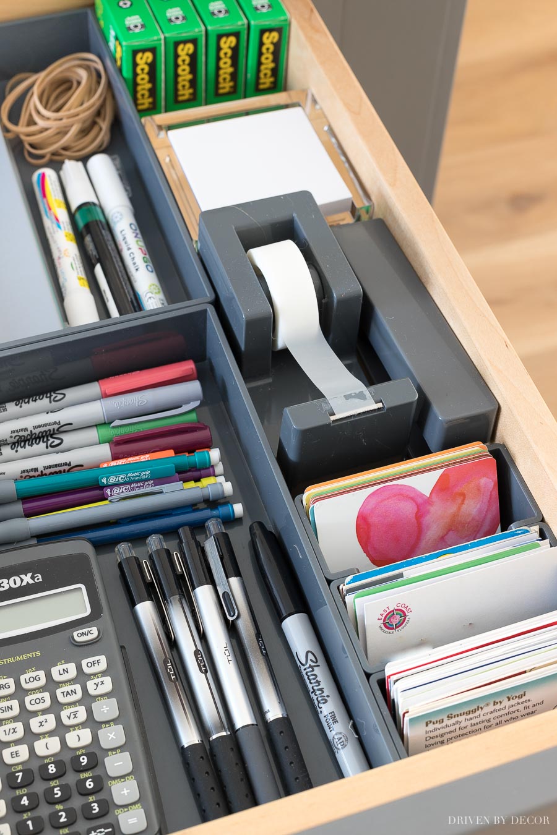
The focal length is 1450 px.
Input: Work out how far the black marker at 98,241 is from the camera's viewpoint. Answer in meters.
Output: 0.87 m.
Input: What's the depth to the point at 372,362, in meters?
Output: 0.83 m.
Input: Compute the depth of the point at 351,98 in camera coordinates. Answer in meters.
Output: 0.88 m.
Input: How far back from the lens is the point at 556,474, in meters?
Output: 0.73 m.
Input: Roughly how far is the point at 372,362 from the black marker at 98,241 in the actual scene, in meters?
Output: 0.18 m.
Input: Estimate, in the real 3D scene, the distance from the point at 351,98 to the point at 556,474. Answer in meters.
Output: 0.29 m.
